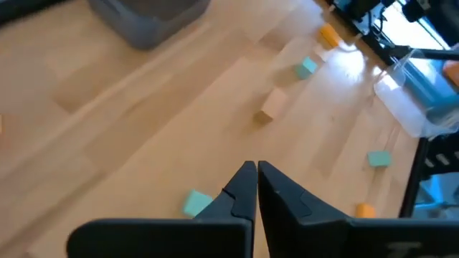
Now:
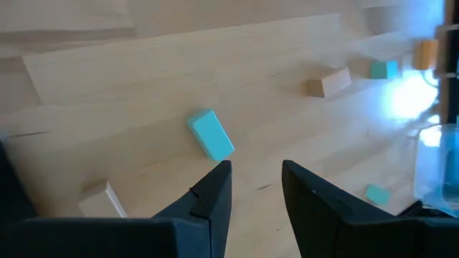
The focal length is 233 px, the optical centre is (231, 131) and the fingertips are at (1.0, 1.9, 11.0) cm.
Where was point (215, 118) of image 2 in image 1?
[199, 194]
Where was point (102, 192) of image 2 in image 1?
out of view
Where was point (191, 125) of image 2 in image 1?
[184, 211]
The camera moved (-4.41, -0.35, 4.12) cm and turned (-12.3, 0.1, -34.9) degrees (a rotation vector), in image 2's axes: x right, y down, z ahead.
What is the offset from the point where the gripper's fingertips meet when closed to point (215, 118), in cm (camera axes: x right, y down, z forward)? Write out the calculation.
Match in image 1: (199, 194)
Lens distortion: small
With the camera's turn undone = (199, 194) rotated by (12.3, -0.1, 34.9) degrees = (184, 117)
Shift in x = 184 - 215 = -31 px
Pixels from centre = 184 - 231 = -47 px
Depth = (focal length * move right - pixels from centre * move ahead) / shift = (233 * (-4.41) - (-47) * 4.12) / (-31) = (-1027.53 - (-193.64)) / (-31) = -833.89 / (-31) = 26.9 cm
Right of the camera = (x - centre x) * depth / focal length = (215 - 231) * 26.9 / 233 = -1.8 cm
Down from the camera = (y - centre y) * depth / focal length = (118 - 131) * 26.9 / 233 = -1.5 cm
From the fingertips = (right, down, depth) - fingertips = (-1.8, -1.5, 26.9) - (1.0, 1.9, 11.0) = (-2.8, -3.4, 15.9) cm
Between the fingers? no
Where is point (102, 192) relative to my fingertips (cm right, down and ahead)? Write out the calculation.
Match in image 1: out of view, so can't triangulate
Estimated depth ~ 24.5 cm
Right of the camera ~ -13.7 cm
Down from the camera ~ 6.5 cm
From the fingertips = (right, down, depth) - fingertips = (-13.7, 6.5, 24.5) - (1.0, 1.9, 11.0) = (-14.7, 4.6, 13.5) cm
Between the fingers? no
